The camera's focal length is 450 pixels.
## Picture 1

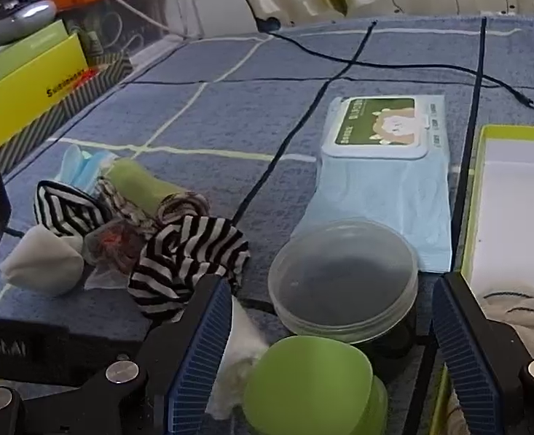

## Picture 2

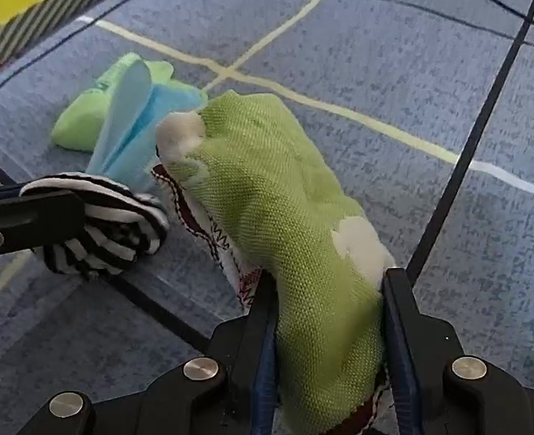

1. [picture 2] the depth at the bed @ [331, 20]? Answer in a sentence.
The bed @ [331, 20] sits about 0.333 metres away.
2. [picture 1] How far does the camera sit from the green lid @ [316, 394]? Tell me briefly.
Approximately 0.160 metres.
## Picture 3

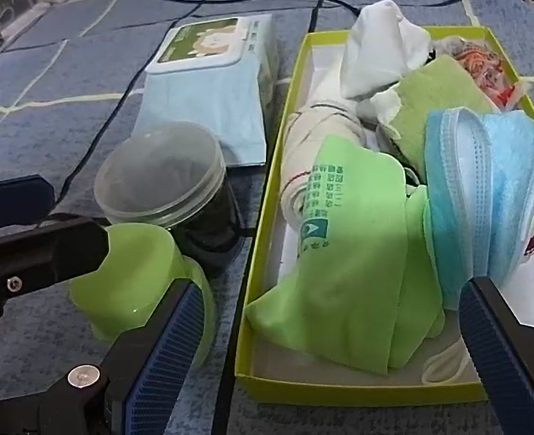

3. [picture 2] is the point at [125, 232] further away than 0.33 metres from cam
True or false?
False
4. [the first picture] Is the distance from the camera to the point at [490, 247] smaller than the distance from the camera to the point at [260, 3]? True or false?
True
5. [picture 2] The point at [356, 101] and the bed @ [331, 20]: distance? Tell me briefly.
Roughly 0.106 metres.
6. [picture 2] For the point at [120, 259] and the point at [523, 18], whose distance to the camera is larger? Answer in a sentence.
The farther one is the point at [523, 18].
